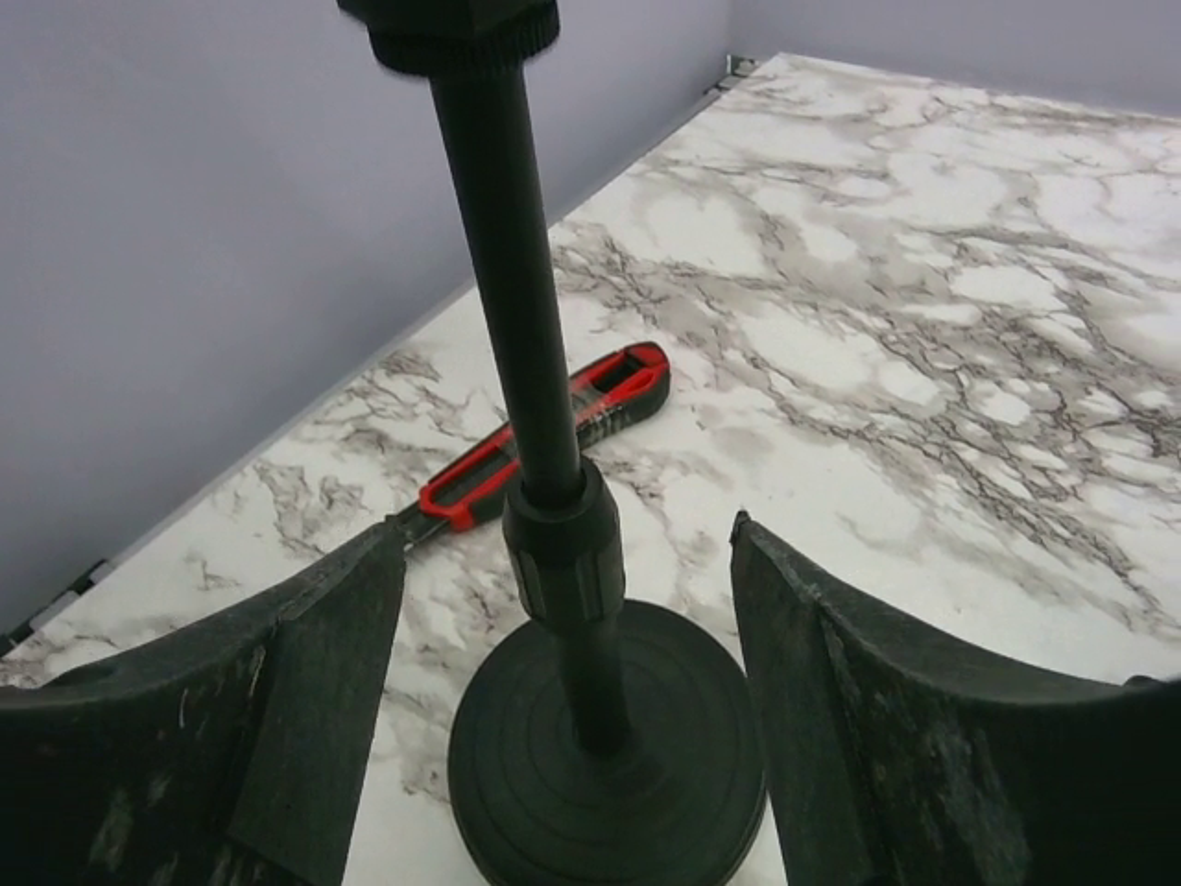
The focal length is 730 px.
Operator: Is the thin shaft at (482, 111)'s width under 0.96 inches?
A) Yes
B) No
Robot: A
Operator: Estimate the camera's range to the thin shaft at (482, 111). Report lengths in inches. No need to be exact.
Robot: 3 inches.
